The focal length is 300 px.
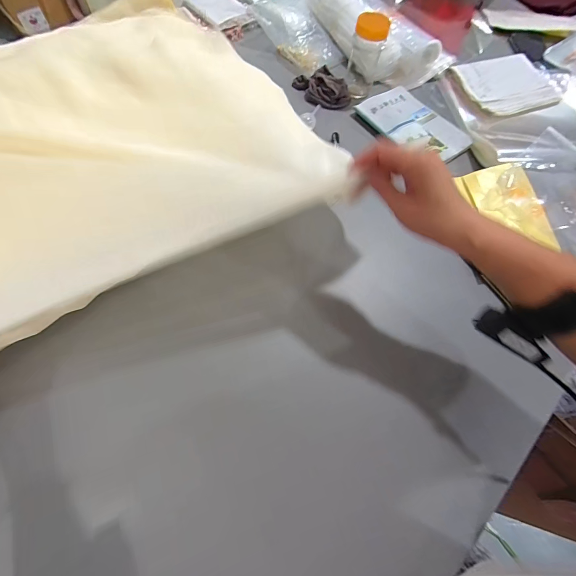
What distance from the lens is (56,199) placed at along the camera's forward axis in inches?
14.70

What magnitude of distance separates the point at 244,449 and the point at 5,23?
2694 mm

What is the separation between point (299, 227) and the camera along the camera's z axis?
464 mm

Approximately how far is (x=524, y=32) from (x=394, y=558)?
1078 millimetres

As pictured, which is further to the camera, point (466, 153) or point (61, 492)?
point (466, 153)

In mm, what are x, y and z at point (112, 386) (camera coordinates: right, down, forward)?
(-231, 130, 396)

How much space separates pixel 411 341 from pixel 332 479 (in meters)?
0.22

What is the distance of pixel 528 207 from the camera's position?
498mm

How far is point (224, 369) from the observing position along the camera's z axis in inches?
17.01

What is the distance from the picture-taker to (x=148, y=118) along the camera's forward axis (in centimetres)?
45.9

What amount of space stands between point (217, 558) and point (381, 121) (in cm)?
73.0

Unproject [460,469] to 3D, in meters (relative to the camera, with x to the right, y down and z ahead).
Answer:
(0.211, 0.222, 0.368)

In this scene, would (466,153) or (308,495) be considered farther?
(466,153)

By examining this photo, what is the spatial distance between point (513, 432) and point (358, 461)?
207mm

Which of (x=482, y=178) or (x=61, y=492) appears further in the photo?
(x=482, y=178)

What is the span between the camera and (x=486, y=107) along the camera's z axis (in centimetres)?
60.1

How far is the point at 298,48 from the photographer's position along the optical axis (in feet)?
2.15

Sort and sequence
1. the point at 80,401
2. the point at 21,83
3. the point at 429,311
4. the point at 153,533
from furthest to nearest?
1. the point at 21,83
2. the point at 429,311
3. the point at 80,401
4. the point at 153,533

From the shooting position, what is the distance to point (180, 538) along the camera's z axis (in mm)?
340

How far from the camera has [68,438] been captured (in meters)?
0.36

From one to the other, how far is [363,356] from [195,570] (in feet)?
1.02

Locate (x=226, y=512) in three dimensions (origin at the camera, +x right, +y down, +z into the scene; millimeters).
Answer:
(-74, 272, 364)

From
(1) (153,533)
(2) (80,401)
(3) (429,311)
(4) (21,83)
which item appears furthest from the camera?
(4) (21,83)
